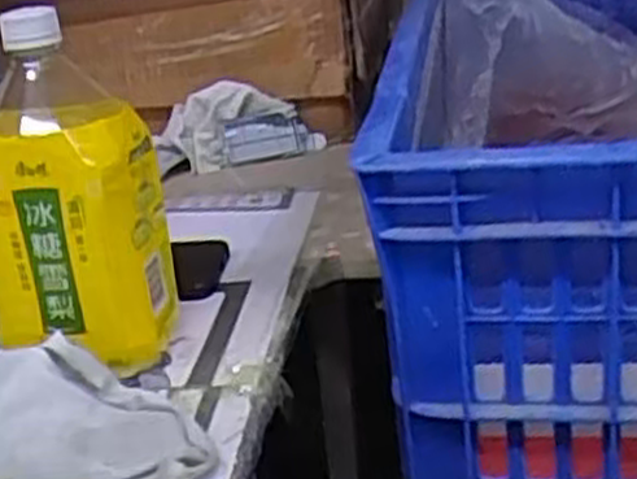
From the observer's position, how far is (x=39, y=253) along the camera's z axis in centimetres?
53.5

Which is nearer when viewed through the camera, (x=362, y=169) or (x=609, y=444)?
(x=362, y=169)

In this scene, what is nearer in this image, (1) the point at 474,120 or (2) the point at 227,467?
(2) the point at 227,467

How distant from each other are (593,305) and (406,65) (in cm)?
25.9

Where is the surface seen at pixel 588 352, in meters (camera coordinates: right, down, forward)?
(0.160, 0.067, 0.624)

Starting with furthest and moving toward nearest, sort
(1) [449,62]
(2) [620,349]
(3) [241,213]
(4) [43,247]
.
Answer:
1. (1) [449,62]
2. (3) [241,213]
3. (2) [620,349]
4. (4) [43,247]

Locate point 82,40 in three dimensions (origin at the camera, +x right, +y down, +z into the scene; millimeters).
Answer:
(-220, -185, 939)

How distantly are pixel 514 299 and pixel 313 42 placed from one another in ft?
1.261

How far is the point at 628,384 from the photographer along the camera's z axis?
2.051 feet

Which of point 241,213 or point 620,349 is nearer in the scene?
point 620,349

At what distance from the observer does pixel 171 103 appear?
97.1 cm

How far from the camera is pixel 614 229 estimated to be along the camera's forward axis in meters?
0.571

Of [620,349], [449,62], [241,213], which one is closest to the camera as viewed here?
[620,349]

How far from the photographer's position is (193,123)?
916 mm

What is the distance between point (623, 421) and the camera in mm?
632

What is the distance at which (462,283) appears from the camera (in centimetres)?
60.3

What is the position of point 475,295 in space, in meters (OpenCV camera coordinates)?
(0.091, 0.033, 0.609)

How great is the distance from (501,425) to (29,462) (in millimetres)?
306

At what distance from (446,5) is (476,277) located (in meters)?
0.548

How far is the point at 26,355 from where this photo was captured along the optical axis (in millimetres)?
515

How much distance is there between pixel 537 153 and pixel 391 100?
0.152 metres

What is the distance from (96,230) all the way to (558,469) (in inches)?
12.75

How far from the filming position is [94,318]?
54.4 centimetres
